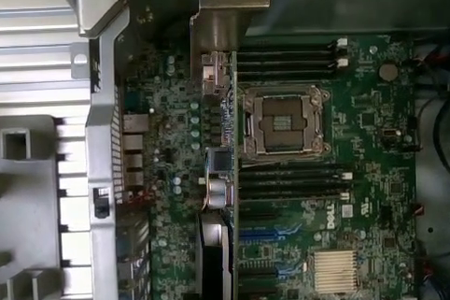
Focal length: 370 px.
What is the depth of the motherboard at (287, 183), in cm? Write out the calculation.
Physical size ~ 28.4 cm
Endpoints: (147, 191), (413, 177)
Size in pixels = sqrt((413 - 147)**2 + (191 - 177)**2) = 266 px
Depth = focal length * physical size / size in pixels = 370 * 28.4 / 266 = 39.5 cm
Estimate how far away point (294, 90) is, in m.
0.38
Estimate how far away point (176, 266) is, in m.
0.39
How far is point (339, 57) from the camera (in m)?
0.37
